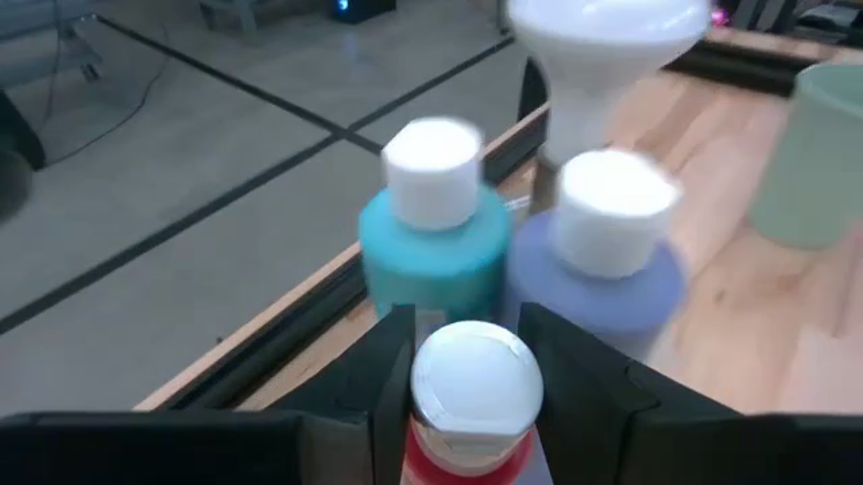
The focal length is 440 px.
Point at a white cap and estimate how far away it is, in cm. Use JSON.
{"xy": [433, 152], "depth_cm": 12.0}
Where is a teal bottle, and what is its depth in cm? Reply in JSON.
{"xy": [436, 231], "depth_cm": 12.9}
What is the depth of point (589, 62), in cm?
19.4
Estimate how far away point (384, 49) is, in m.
2.834
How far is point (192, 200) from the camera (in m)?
1.793
